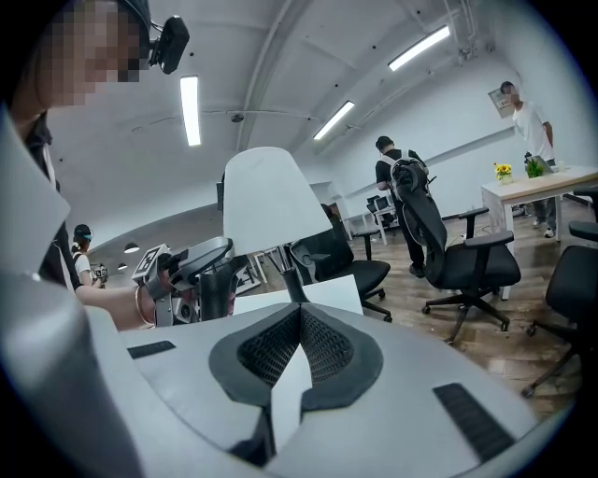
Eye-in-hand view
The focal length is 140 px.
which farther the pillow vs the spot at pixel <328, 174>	Not found.
range to the dark stem	28 centimetres.
straight-line distance the spot at pixel <406, 267> to the spot at pixel <201, 196>	428 centimetres.
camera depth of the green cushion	Not in the image.
